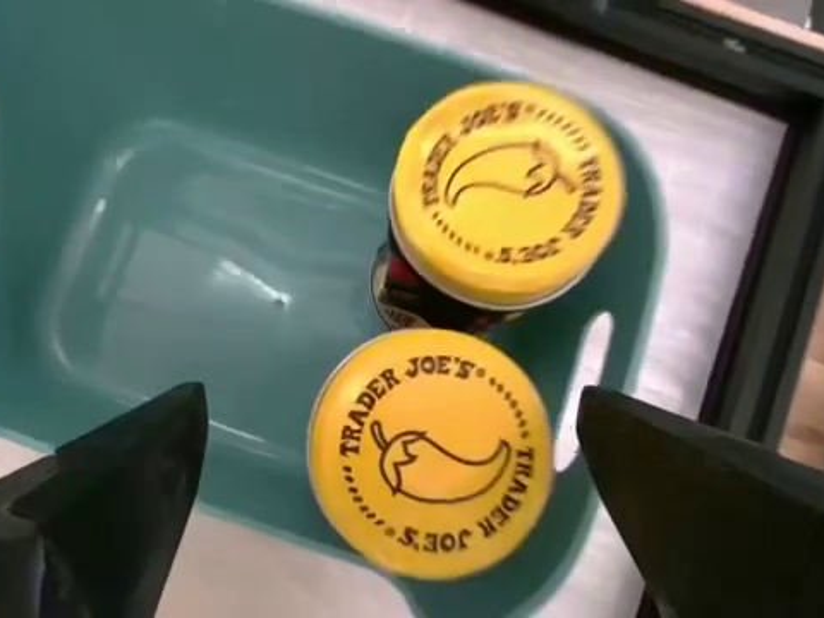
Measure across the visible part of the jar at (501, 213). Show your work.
Physical span ≈ 4.7 cm
Edges: (391, 189), (612, 238)
Span in pixels = √((612 − 391)² + (238 − 189)²) = 226 px
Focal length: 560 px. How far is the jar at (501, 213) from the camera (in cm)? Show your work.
Depth = focal length × physical span / span in pixels = 560 × 4.7 / 226 = 11.6 cm
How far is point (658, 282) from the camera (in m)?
0.142
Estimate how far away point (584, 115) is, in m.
0.119
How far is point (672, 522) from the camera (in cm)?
8.0
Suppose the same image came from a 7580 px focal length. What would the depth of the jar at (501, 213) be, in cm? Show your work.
Depth = focal length × physical span / span in pixels = 7580 × 4.7 / 226 = 157.6 cm
